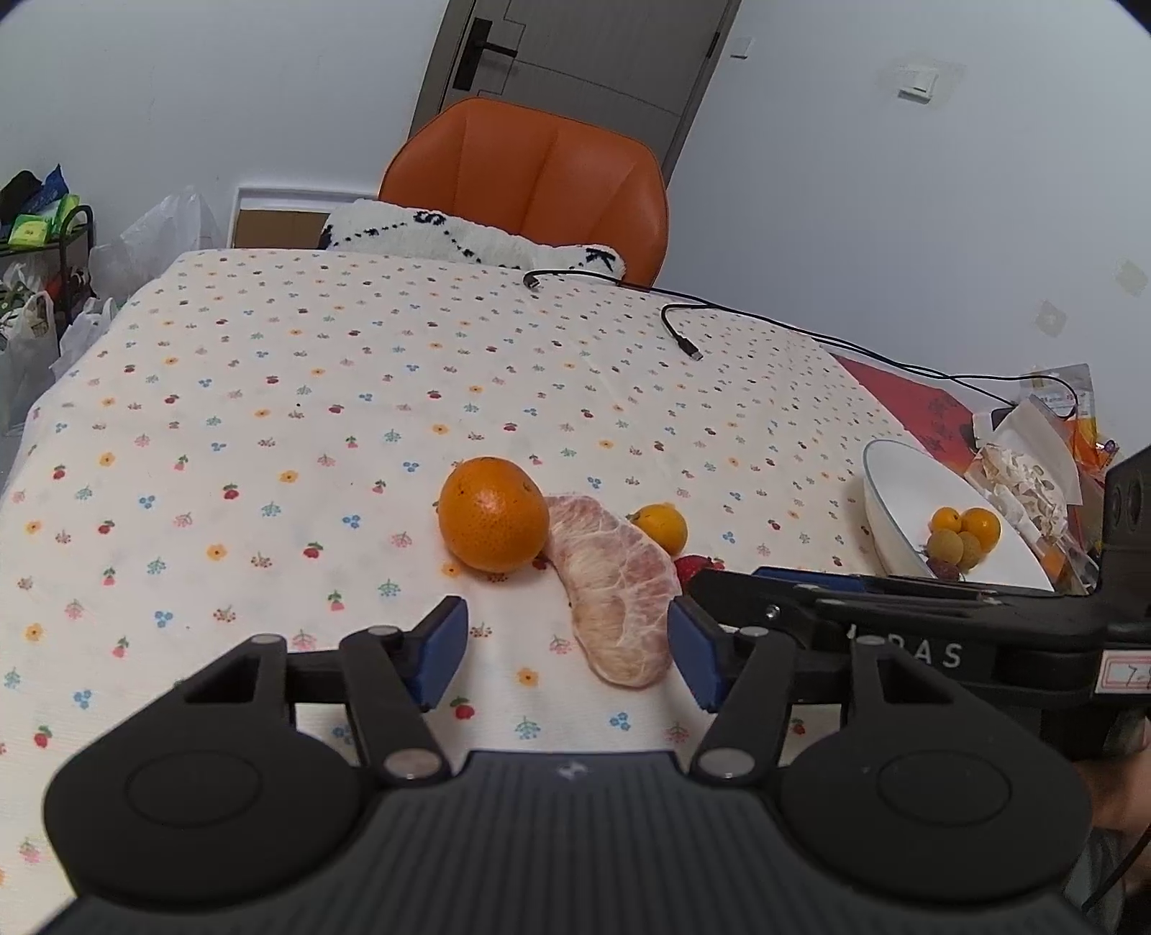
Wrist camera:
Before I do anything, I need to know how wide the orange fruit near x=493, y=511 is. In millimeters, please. 39 mm
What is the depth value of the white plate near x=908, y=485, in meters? 0.347 m
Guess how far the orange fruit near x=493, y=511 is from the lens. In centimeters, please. 17.9 cm
